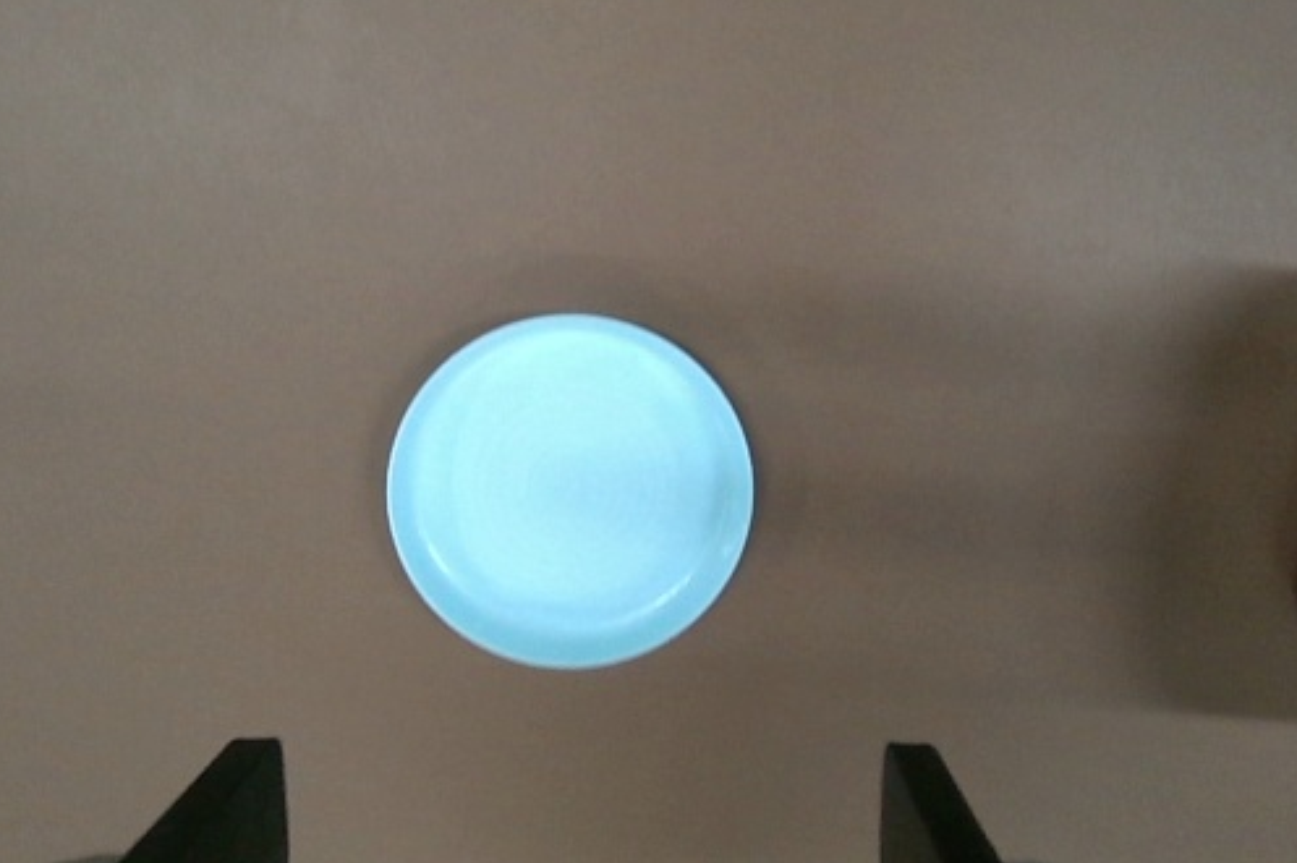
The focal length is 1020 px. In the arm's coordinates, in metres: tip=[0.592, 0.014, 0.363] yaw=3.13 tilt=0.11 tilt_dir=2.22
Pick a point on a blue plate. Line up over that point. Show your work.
Blue plate: at (566, 490)
Going straight down, the gripper lands at: (576, 414)
Offset right in the image ≈ -0.007 m
Offset up in the image ≈ -0.040 m
Image right, in the arm's axes = (cos(yaw), sin(yaw)) = (cos(3.13), sin(3.13)) = (-1.000, 0.012)
Image up, in the arm's axes = (-sin(yaw), cos(yaw)) = (-0.012, -1.000)
Move = offset right × image right + offset up × image up = -0.007 × (-1.000, 0.012) + (-0.040) × (-0.012, -1.000) = (0.007, 0.040) m
Target = tip + move = (0.592, 0.014) + (0.007, 0.040) = (0.599, 0.054) m
Distance to move = √(0.007² + 0.040²) = 0.041 m
Already lined up (within 0.02 m)? 0.041 ≥ 0.02, so no
